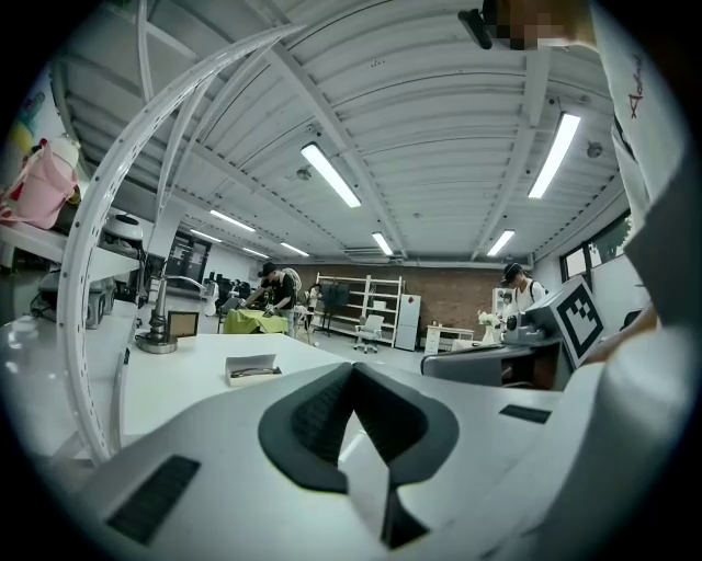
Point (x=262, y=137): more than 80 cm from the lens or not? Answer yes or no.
Yes
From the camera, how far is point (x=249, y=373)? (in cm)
39.3 cm.
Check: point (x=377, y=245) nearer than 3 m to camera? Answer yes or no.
No
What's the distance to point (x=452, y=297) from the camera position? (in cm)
433.5 cm, roughly.
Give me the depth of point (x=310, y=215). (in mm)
3665 mm.
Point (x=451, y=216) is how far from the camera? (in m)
Approximately 2.734 m.
